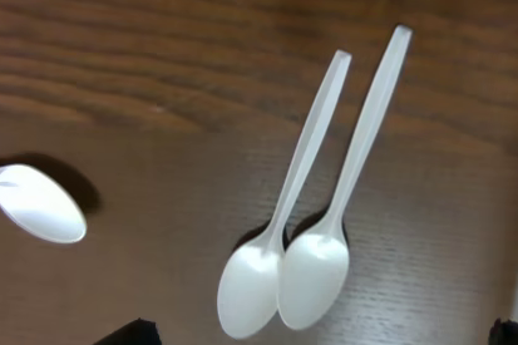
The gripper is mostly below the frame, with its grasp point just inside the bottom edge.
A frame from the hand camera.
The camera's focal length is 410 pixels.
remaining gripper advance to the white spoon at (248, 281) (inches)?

Around 5 in to go.

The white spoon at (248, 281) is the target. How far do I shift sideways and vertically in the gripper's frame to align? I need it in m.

Move the gripper 0.04 m to the left and 0.07 m down.

